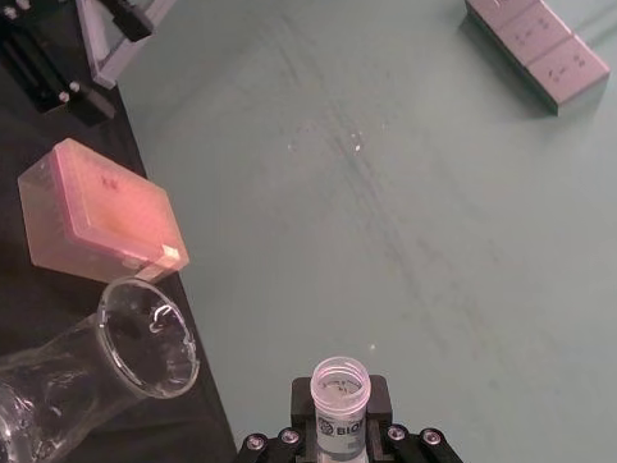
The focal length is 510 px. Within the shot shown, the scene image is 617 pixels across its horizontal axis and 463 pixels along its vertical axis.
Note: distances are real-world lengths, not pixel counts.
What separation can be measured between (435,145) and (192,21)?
61.8 centimetres

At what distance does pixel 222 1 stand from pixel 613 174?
821 mm

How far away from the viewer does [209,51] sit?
1034 mm

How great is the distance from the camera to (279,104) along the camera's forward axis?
3.063ft

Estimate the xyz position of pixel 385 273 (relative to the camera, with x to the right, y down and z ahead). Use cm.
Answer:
(12.1, 6.4, 78.5)

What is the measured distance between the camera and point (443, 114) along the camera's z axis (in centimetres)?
80.8

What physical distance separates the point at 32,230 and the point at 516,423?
61.8 cm

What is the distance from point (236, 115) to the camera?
96.7 cm

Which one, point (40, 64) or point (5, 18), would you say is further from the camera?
point (40, 64)

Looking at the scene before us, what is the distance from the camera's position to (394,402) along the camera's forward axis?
73.7 centimetres

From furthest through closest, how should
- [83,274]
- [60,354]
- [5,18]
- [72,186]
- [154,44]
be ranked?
[154,44] > [83,274] > [72,186] > [5,18] > [60,354]

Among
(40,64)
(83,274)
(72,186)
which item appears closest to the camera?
(40,64)

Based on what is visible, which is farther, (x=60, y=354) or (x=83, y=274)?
(x=83, y=274)

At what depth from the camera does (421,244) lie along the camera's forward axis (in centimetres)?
77.4

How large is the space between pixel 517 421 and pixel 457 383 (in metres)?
0.089

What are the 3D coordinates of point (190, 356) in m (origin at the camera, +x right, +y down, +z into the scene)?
(-0.044, 0.046, 0.189)

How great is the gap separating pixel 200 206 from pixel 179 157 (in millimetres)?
120

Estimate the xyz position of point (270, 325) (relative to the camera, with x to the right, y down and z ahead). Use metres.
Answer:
(-0.062, 0.155, 0.841)

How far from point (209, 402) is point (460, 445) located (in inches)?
15.86

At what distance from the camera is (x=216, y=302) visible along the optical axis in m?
0.894

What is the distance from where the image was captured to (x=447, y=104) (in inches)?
31.87

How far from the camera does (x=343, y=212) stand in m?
0.834
